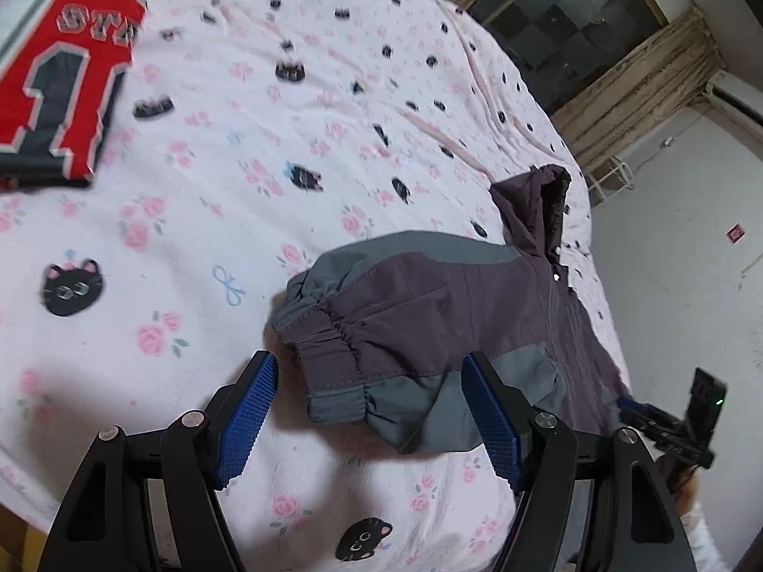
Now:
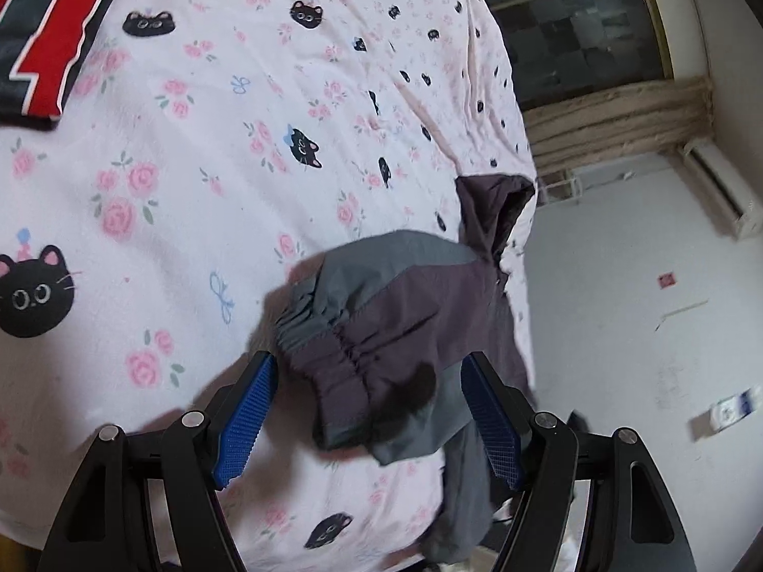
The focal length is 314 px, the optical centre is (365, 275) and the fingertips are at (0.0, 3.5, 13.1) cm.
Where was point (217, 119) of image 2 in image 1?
[215, 164]
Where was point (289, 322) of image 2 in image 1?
[284, 304]
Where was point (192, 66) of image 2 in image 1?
[192, 131]
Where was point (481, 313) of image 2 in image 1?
[534, 304]
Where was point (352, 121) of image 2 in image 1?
[356, 151]
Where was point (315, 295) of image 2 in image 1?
[305, 282]
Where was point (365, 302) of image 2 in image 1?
[352, 281]
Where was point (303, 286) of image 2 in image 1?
[296, 278]
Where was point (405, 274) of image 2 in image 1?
[402, 257]
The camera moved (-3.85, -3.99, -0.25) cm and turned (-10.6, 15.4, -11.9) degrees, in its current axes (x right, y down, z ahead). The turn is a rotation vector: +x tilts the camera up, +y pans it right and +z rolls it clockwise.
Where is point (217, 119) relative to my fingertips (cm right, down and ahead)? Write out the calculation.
Same point in image 1: (215, 164)
Lens distortion: large, but it mostly cancels out here
With the camera's turn undone = (215, 164) rotated by (10.6, -15.4, 11.9) degrees = (111, 13)
Parallax in x = 111 - 217 = -106 px
Pixels from centre = 111 - 365 = -254 px
Depth = (focal length * move right - pixels from centre * move ahead) / parallax = (314 * (-3.85) - (-254) * (-0.25)) / (-106) = (-1208.9 - 63.5) / (-106) = -1272.4 / (-106) = 12.0 cm
Right of the camera ~ -6.9 cm
Down from the camera ~ -7.2 cm
From the fingertips = (right, down, depth) - fingertips = (-6.9, -7.2, 12.0) - (0.0, 3.5, 13.1) = (-6.9, -10.7, -1.1) cm
Would closing now pinch that exact spot? no
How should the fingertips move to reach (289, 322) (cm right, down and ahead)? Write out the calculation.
Same point in image 1: (284, 304)
Lens distortion: small
With the camera's turn undone = (284, 304) rotated by (10.6, -15.4, 11.9) degrees = (186, 217)
Parallax in y = 217 - 322 = -105 px
Pixels from centre = 217 - 275 = -58 px
Depth = (focal length * move down - pixels from centre * move ahead) / parallax = (314 * (-3.99) - (-58) * (-0.25)) / (-105) = (-1252.86 - 14.5) / (-105) = -1267.36 / (-105) = 12.1 cm
Right of the camera = (x - centre x) * depth / focal length = (289 - 365) * 12.1 / 314 = -2.9 cm
Down from the camera = (y - centre y) * depth / focal length = (322 - 275) * 12.1 / 314 = 1.8 cm
From the fingertips = (right, down, depth) - fingertips = (-2.9, 1.8, 12.1) - (0.0, 3.5, 13.1) = (-2.9, -1.7, -1.0) cm
Would closing now pinch that exact spot? no
